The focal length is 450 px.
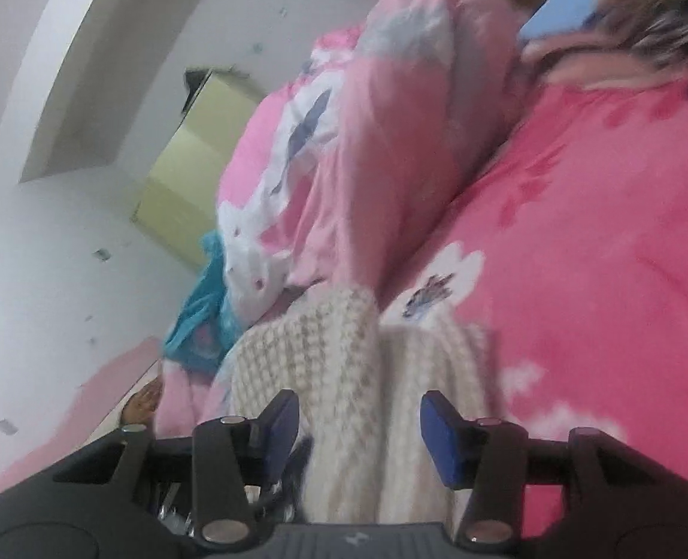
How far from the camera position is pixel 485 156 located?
0.652 meters

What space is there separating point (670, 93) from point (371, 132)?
0.391m

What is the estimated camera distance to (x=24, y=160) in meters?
2.220

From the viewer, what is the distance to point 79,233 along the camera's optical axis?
7.257 feet

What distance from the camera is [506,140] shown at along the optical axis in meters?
0.639

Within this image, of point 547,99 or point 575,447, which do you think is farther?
point 547,99

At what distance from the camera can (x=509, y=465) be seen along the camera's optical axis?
0.073 meters

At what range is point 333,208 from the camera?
2.362 ft

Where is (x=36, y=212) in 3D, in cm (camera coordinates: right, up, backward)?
(-175.4, 41.1, -209.5)

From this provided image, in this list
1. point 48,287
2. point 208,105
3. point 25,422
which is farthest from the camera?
point 208,105

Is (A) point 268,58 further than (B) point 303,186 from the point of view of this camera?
Yes

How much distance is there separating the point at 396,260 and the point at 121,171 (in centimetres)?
297.1

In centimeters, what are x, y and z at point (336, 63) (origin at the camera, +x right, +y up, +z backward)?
(-1.7, 42.2, -80.0)

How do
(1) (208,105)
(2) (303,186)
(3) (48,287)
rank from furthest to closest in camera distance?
(1) (208,105)
(3) (48,287)
(2) (303,186)

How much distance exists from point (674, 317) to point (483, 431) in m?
0.131

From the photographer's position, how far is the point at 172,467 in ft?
0.253

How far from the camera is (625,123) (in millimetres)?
309

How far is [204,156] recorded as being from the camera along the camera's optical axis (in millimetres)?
2466

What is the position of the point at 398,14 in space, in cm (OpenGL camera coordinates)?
(8.2, 41.9, -61.1)

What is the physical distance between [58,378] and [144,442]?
5.959 feet

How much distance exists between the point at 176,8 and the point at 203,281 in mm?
2400

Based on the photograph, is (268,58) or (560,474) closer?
(560,474)

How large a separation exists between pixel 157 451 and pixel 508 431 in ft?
0.239
